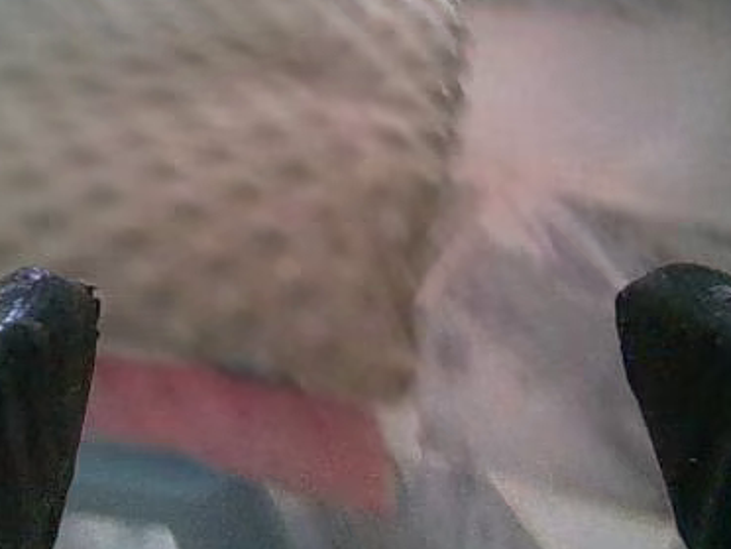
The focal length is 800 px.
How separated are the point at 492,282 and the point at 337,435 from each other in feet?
1.68

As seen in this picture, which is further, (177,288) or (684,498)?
(177,288)

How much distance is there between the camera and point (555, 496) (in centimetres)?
63.2

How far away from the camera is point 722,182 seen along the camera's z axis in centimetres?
84.3

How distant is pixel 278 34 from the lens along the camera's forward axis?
0.31 meters

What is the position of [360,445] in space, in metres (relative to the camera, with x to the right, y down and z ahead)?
(-0.002, 0.057, 0.274)

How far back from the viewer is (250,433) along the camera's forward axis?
0.27 meters

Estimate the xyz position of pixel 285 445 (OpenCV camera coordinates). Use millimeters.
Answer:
(-27, 57, 272)

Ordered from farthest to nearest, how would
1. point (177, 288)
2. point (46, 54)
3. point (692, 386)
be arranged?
point (46, 54), point (177, 288), point (692, 386)

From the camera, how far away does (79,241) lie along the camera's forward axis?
0.780ft

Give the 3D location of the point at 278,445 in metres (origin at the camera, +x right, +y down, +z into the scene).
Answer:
(-0.030, 0.057, 0.273)

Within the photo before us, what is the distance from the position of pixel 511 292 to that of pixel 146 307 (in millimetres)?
555

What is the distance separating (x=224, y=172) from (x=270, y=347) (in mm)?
58

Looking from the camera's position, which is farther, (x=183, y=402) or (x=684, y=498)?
(x=183, y=402)

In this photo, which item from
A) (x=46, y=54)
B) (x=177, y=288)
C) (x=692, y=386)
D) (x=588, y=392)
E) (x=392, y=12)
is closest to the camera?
(x=692, y=386)

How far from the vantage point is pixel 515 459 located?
65.1cm

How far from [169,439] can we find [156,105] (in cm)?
11.6

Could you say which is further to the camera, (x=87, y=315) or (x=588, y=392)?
(x=588, y=392)

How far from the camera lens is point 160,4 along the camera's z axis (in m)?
0.31

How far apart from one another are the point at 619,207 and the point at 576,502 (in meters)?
0.32

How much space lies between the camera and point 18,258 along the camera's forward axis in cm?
23.5

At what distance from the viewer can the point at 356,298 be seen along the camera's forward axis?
240 millimetres
